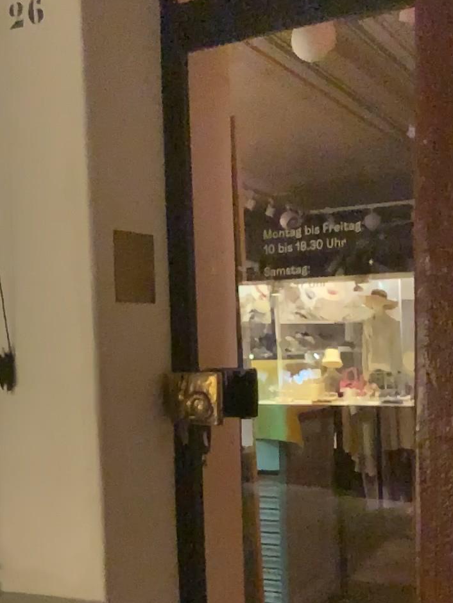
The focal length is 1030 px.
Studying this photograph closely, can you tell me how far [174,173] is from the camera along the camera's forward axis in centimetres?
312

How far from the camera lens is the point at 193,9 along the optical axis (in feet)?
10.1

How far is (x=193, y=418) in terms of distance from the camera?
120 inches

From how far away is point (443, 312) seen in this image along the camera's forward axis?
2.20 metres

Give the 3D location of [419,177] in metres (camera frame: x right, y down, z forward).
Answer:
(0.41, -0.26, 2.25)

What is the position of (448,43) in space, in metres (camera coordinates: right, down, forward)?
(0.46, -0.54, 2.23)

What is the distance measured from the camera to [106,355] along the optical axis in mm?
2854

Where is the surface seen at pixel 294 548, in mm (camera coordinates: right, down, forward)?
(314, 1135, 4679)

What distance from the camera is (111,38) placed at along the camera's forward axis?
9.61 ft

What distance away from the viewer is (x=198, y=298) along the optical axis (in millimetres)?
3188

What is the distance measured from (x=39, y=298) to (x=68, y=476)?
507 mm

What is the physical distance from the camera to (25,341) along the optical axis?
9.50 ft

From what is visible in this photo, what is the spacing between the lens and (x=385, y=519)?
16.1 feet
